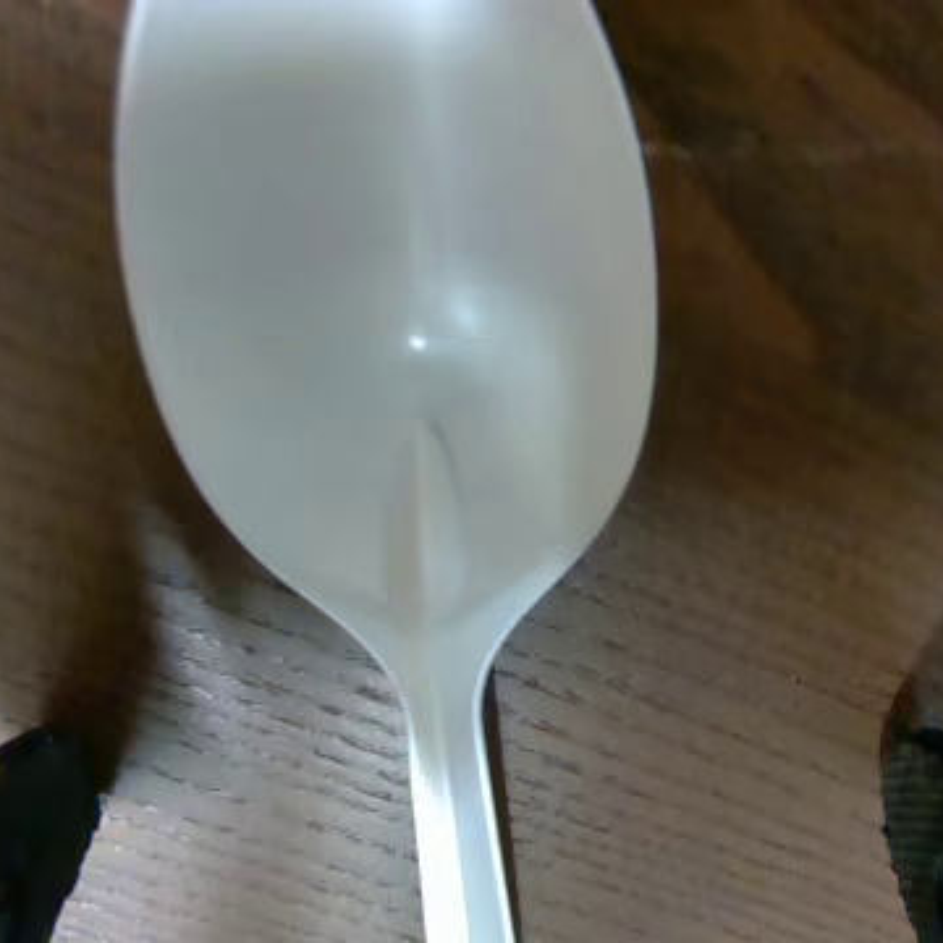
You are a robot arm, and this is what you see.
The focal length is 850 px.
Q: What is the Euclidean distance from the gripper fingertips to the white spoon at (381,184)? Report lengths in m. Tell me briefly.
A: 0.064 m in a straight line.
